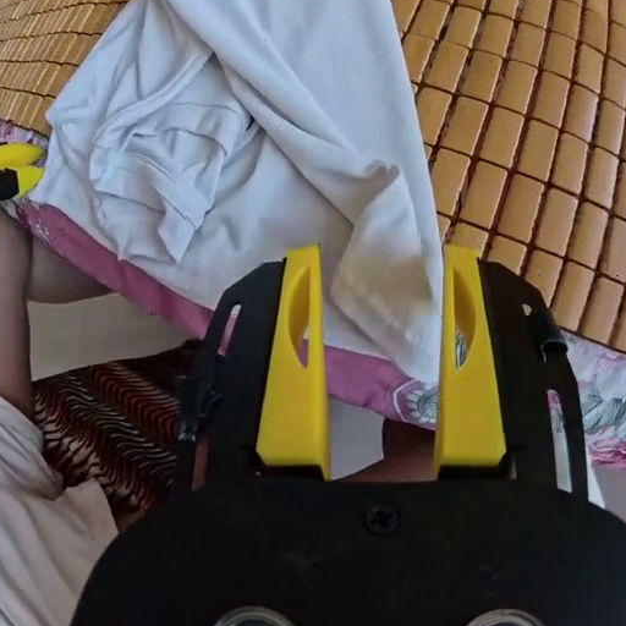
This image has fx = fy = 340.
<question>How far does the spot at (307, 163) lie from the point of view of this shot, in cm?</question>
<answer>19.9 cm</answer>
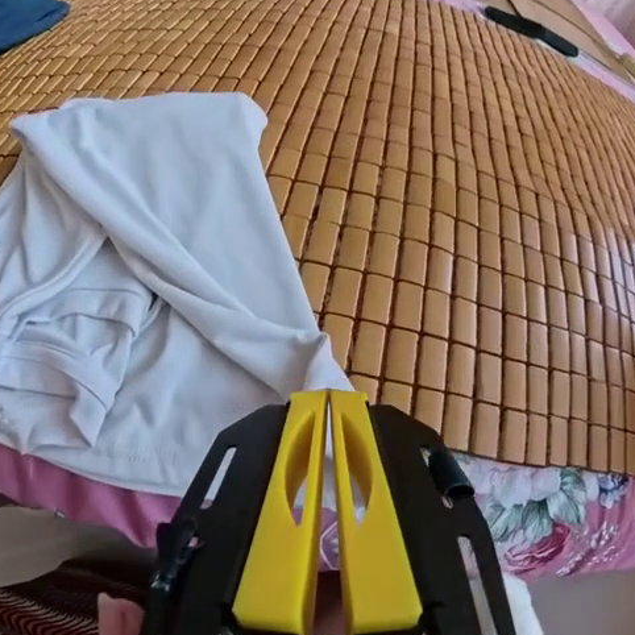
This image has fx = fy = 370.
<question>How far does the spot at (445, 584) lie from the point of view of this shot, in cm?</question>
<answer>5.3 cm</answer>
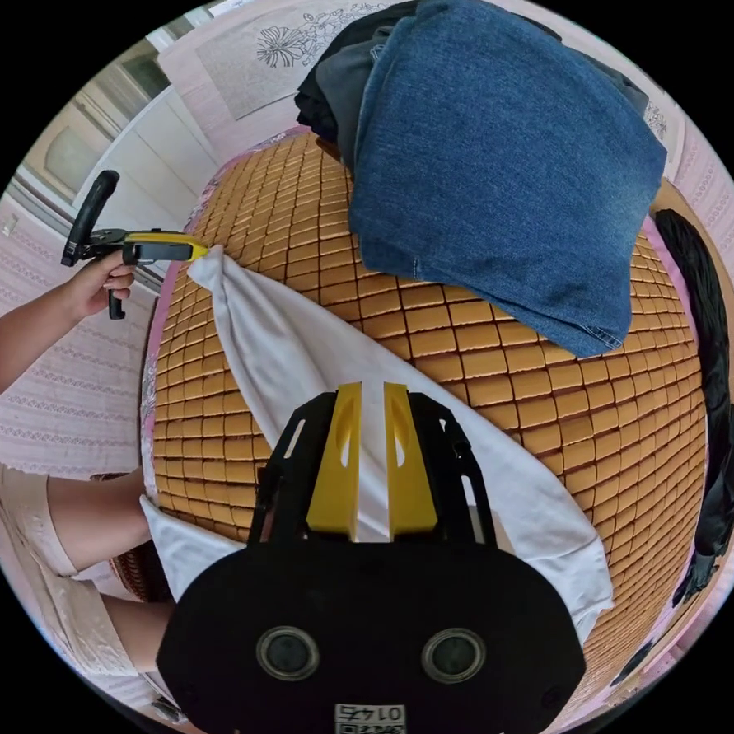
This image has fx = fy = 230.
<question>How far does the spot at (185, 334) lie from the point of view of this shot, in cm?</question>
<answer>26.5 cm</answer>
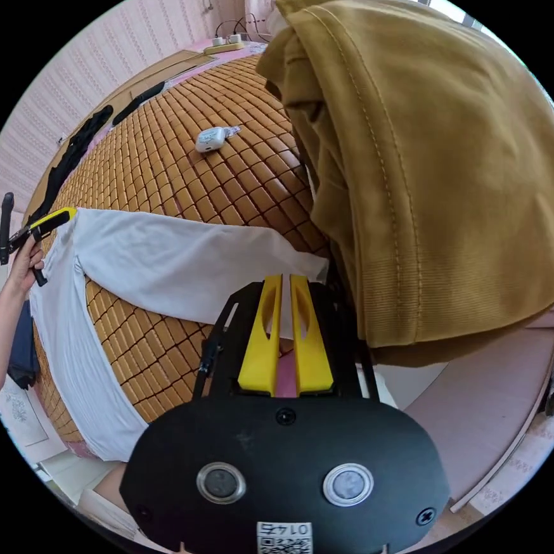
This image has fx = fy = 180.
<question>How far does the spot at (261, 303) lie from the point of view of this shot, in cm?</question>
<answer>9.2 cm</answer>
